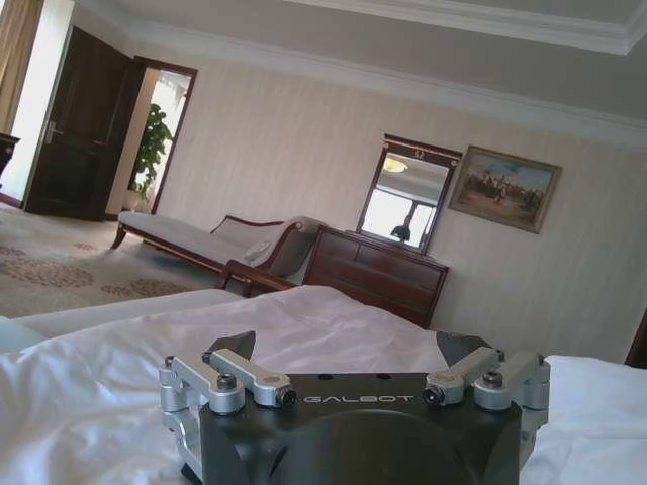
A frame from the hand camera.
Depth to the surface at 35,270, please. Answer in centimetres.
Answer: 263.1 centimetres, roughly.
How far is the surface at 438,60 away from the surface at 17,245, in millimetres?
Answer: They're about 3601 millimetres apart.
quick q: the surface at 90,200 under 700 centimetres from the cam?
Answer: yep
